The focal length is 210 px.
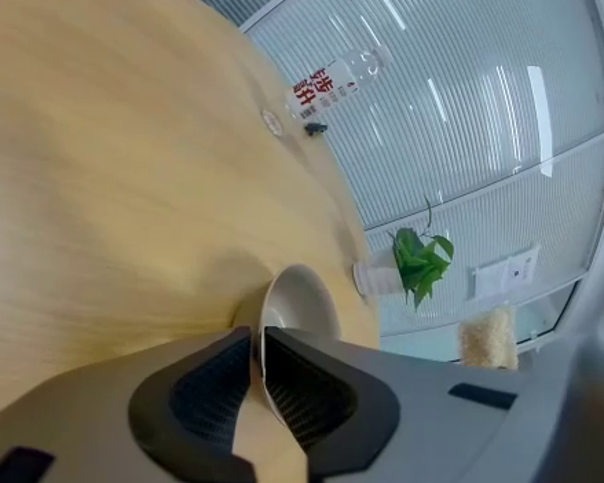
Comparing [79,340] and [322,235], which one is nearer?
[79,340]

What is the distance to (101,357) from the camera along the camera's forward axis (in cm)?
6.7

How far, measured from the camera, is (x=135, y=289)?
93 millimetres

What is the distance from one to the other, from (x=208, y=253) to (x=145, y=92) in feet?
0.511

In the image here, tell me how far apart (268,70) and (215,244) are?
57.6 centimetres

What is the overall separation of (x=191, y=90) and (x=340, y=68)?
8.42 inches

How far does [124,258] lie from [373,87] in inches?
37.06

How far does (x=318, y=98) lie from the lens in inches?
10.98

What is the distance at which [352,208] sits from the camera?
2.433ft

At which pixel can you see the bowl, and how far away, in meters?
[302,299], 0.175 meters

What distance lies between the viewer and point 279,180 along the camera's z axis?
11.62 inches

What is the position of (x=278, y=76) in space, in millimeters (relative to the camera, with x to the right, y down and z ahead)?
(-52, -511, 532)

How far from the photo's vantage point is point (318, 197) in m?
0.428

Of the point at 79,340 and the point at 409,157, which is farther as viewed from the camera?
the point at 409,157

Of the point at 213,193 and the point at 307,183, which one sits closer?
the point at 213,193

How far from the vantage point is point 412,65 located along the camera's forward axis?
0.620 metres

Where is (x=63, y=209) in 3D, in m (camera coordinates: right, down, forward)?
(-0.121, -0.014, 0.064)

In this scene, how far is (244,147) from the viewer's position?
0.774ft
